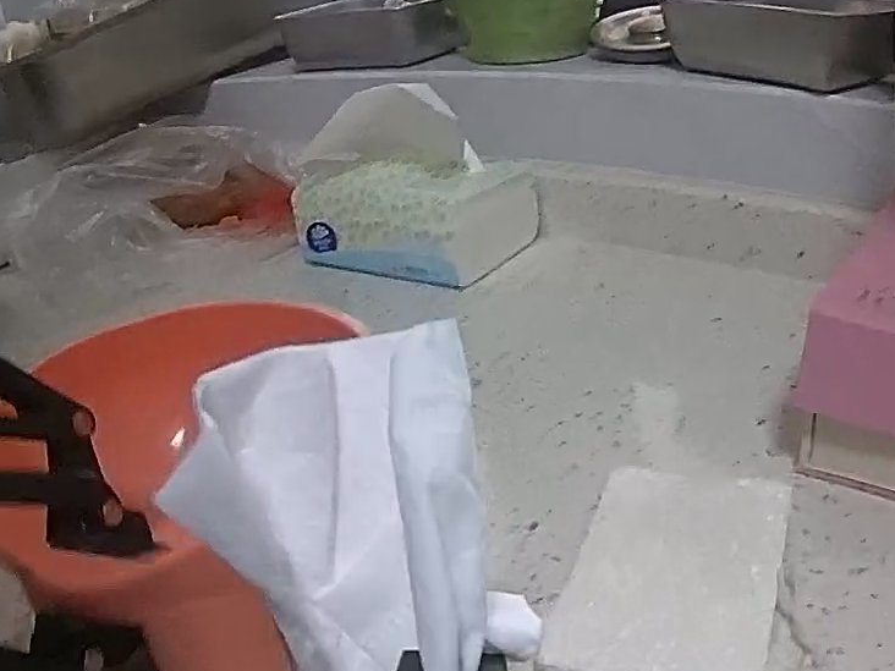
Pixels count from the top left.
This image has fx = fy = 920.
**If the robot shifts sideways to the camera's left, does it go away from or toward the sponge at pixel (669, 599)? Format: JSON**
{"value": "away from"}

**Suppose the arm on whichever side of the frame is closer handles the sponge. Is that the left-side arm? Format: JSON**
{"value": "no"}

